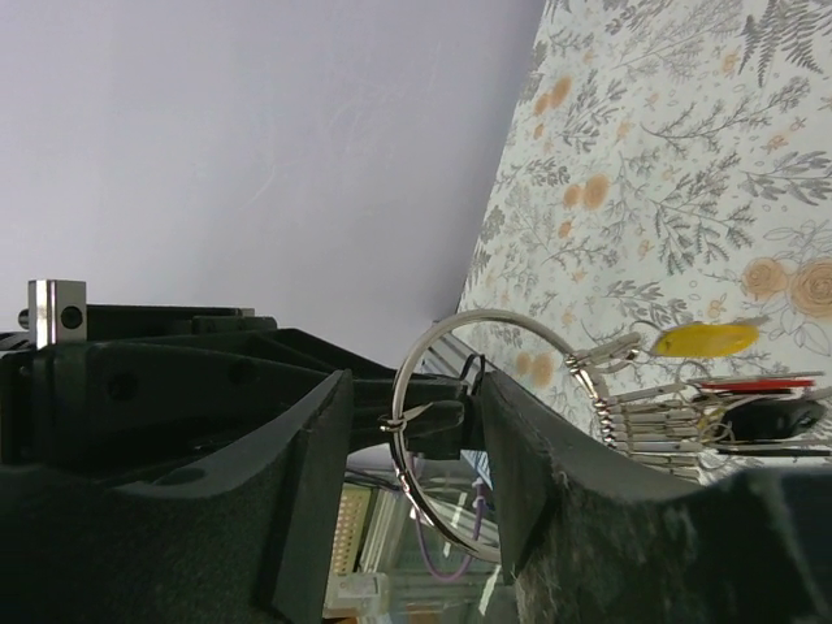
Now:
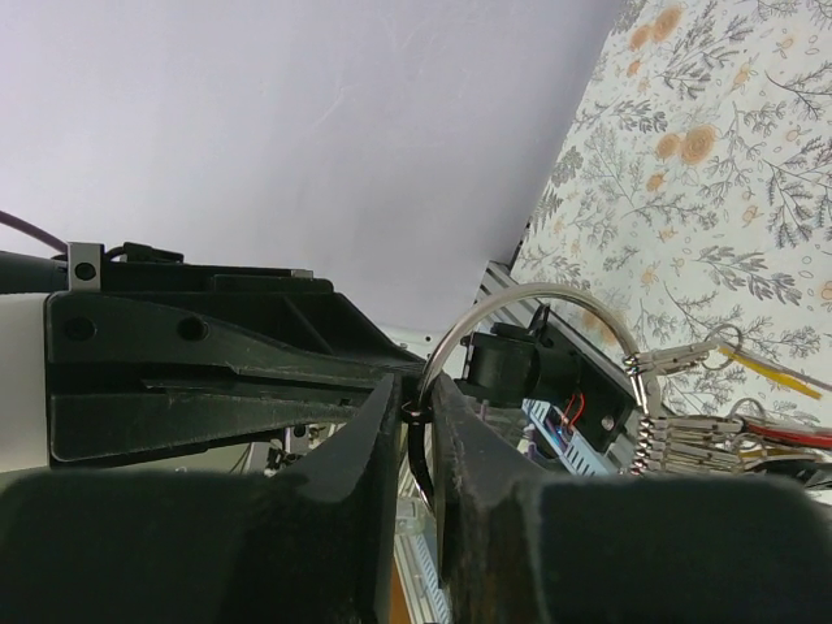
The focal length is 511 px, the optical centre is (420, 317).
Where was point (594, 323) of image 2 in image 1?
[527, 366]
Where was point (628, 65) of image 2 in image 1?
[534, 129]
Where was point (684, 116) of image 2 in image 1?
[582, 168]
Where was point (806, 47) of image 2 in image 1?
[668, 100]
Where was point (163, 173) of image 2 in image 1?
[99, 256]
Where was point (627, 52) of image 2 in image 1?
[532, 118]
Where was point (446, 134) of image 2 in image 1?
[378, 203]
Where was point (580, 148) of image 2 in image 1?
[502, 206]
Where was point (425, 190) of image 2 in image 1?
[362, 257]
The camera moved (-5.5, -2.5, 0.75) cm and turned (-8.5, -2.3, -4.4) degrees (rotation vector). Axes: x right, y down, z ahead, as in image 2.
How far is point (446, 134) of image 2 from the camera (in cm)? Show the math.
Match in image 1: (378, 203)
Lens distortion: small
Without the rotation = (378, 203) rotated by (8.5, 2.3, 4.4) degrees = (409, 118)
Disparity in x = 409 - 446 = -37 px
Pixels from centre = 409 - 420 = -11 px
Depth = (focal length · move right - pixels from centre · move ahead) / disparity = (511 · (-5.5) - (-11) · 0.75) / (-37) = (-2810.5 - (-8.25)) / (-37) = -2802.25 / (-37) = 75.7 cm
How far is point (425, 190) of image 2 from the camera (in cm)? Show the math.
Match in image 1: (362, 257)
Lens distortion: small
Without the rotation = (362, 257) rotated by (8.5, 2.3, 4.4) degrees = (389, 175)
Disparity in x = 389 - 425 = -36 px
Pixels from centre = 389 - 420 = -31 px
Depth = (focal length · move right - pixels from centre · move ahead) / disparity = (511 · (-5.5) - (-31) · 0.75) / (-36) = (-2810.5 - (-23.25)) / (-36) = -2787.25 / (-36) = 77.4 cm
